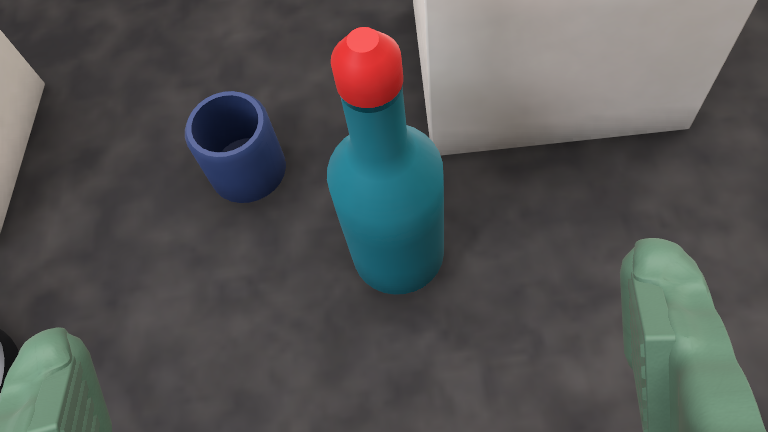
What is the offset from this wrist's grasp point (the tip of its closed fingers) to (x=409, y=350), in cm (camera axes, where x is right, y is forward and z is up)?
(2.5, 36.9, -7.1)

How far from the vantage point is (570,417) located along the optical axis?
511 millimetres

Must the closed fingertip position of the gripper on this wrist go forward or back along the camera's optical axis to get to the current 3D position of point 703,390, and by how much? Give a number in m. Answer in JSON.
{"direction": "back", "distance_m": 0.057}

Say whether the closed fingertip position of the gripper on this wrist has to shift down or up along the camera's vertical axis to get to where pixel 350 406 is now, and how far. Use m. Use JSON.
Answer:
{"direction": "down", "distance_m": 0.110}

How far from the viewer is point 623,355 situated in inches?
20.76

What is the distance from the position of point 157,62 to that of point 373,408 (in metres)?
0.395

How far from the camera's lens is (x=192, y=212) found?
2.011 ft

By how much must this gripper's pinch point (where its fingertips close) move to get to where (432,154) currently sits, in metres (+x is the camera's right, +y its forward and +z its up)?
(0.037, 0.282, 0.070)

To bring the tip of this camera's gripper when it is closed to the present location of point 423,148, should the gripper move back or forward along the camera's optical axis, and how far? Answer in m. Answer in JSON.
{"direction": "forward", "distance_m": 0.274}

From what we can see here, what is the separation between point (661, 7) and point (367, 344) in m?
0.315

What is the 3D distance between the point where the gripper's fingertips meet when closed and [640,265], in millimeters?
67

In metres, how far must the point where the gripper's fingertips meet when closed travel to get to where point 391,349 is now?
0.377

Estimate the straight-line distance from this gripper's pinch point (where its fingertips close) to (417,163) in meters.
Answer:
0.274

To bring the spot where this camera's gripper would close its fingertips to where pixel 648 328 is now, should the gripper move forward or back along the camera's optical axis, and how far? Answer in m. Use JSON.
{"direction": "back", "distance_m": 0.039}

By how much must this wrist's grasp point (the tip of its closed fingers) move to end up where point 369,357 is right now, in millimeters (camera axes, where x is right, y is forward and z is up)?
(-5, 369, -77)

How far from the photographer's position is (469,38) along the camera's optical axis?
0.483 m

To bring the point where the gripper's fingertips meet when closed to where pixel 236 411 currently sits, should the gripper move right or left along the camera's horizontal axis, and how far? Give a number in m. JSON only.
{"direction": "left", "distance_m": 0.104}

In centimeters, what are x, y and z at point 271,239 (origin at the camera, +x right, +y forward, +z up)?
(-9.4, 59.5, -2.0)

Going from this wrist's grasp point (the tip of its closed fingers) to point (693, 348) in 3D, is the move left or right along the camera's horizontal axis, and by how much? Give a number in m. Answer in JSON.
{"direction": "right", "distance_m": 0.062}

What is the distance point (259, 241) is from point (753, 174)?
1.342 ft
